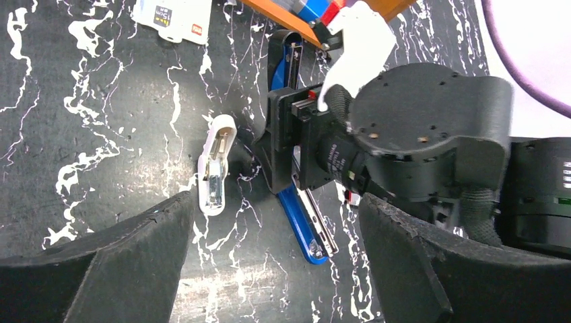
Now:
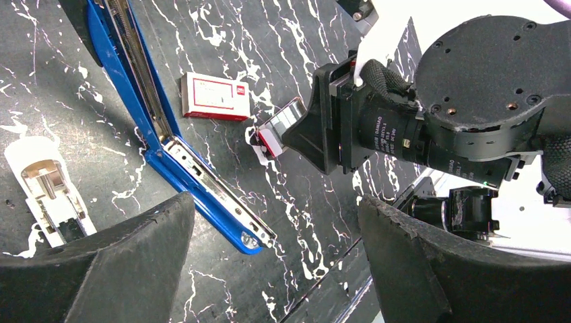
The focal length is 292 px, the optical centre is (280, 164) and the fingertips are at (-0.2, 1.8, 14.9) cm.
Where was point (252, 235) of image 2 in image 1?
[320, 244]
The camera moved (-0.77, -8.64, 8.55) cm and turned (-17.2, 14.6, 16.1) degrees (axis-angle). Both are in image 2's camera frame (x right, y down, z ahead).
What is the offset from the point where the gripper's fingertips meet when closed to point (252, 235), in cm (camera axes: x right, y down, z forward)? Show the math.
In image 1: (320, 244)
Lens distortion: small
Corrected for the turn = (320, 244) rotated by (17.2, -14.6, -16.1) degrees = (253, 152)
Disparity in y = 152 − 235 = -83 px
Pixels from centre = 152 − 164 = -12 px
Depth = (focal length × move down − pixels from centre × move ahead) / disparity = (292 × (-8.64) − (-12) × 8.55) / (-83) = (-2522.88 − (-102.6)) / (-83) = -2420.28 / (-83) = 29.2 cm
Right of the camera = (x − centre x) × depth / focal length = (252 − 280) × 29.2 / 292 = -2.8 cm
Down from the camera = (y − centre y) × depth / focal length = (235 − 164) × 29.2 / 292 = 7.1 cm
From the fingertips = (right, down, depth) − fingertips = (-2.8, 7.1, 29.2) − (-0.2, 1.8, 14.9) = (-2.6, 5.3, 14.3) cm
If I closed now, would that point be between the fingertips? no
